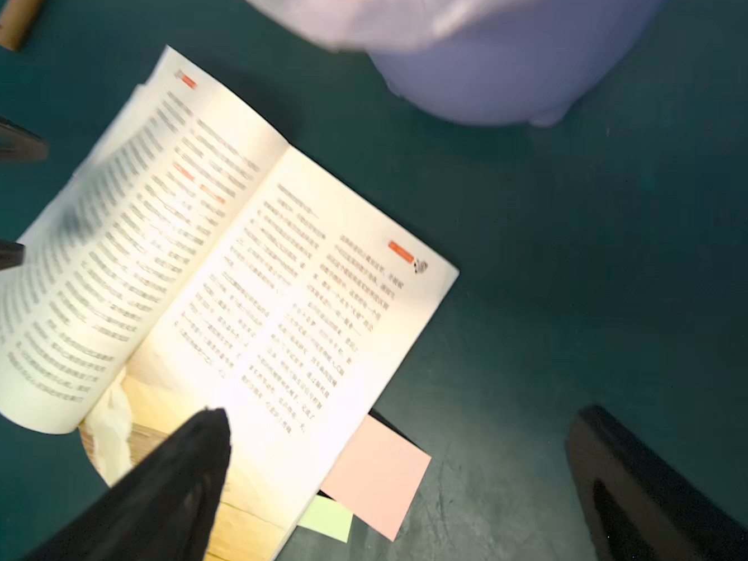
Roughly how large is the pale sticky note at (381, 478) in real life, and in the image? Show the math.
Physical size ≈ 5.3 cm
Opposite edges: (342, 453), (413, 499)
Size in the image = √((413 − 342)² + (499 − 453)²) = 85 px
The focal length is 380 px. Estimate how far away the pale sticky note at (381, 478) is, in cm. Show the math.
Depth = focal length × physical size / size in the image = 380 × 5.3 / 85 = 23.7 cm
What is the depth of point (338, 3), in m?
0.112
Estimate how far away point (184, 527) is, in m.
0.086
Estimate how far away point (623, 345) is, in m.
0.244
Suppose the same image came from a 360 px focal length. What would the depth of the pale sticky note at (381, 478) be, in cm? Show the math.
Depth = focal length × physical size / size in the image = 360 × 5.3 / 85 = 22.4 cm
